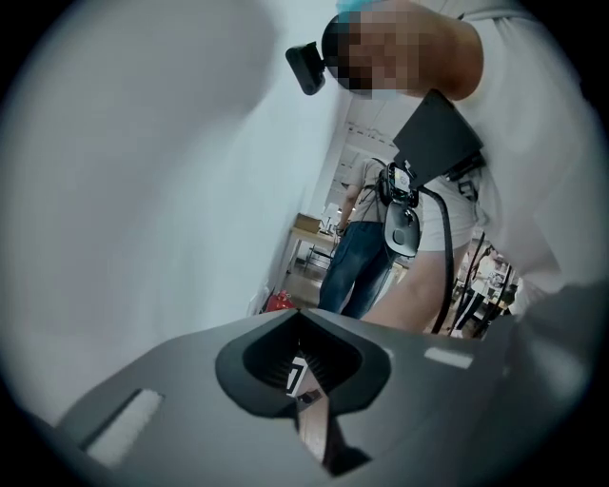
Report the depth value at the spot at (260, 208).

The depth of the spot at (260, 208) is 39.3 cm.

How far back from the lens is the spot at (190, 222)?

The spot at (190, 222) appears at a camera distance of 16.9 cm.

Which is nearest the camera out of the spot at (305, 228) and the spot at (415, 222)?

Of the spot at (305, 228) and the spot at (415, 222), nearest the camera position is the spot at (415, 222).

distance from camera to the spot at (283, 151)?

The spot at (283, 151) has a depth from the camera of 38.6 cm.

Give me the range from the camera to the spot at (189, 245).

From where the picture was taken, the spot at (189, 245) is about 18.0 cm away.

